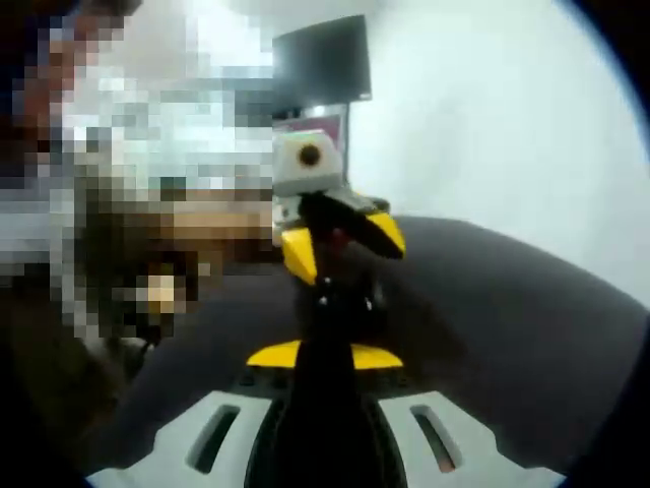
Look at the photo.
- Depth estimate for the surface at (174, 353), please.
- around 0.105 metres
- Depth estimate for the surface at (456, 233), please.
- around 0.472 metres
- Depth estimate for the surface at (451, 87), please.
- around 0.533 metres
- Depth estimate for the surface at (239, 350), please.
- around 0.121 metres
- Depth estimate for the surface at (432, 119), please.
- around 0.698 metres
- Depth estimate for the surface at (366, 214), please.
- around 0.178 metres
